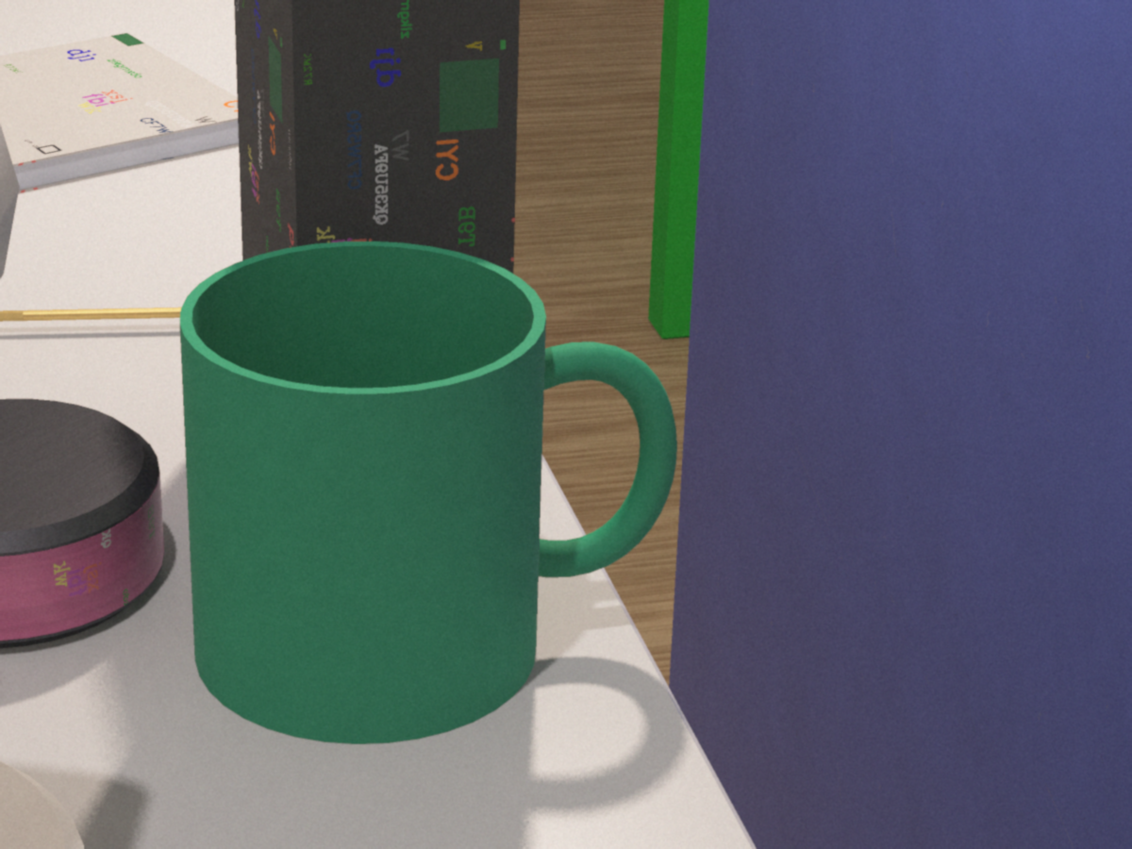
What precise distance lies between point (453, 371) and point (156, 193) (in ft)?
1.02

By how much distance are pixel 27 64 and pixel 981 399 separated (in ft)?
1.45

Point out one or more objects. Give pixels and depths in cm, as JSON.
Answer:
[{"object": "mug", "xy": [382, 493], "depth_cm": 58.4}]

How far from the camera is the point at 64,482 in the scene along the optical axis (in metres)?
0.66

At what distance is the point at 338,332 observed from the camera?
0.66 metres

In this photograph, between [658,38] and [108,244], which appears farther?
[658,38]

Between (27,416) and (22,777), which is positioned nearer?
(22,777)

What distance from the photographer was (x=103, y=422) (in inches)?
27.16

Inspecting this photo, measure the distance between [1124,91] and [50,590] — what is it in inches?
19.56

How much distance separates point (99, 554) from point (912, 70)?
24.09 inches

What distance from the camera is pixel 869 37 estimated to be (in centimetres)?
119.9

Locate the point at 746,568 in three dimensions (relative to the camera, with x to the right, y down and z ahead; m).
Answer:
(0.107, 0.085, 1.463)

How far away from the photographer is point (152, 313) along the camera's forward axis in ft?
2.69

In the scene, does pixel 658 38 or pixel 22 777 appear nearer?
pixel 22 777

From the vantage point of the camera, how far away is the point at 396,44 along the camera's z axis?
0.66 meters

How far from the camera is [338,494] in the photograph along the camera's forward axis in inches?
22.96

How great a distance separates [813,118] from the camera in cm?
128.4

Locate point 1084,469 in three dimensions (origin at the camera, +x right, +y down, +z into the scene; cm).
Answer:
(21.3, 1.8, 101.5)
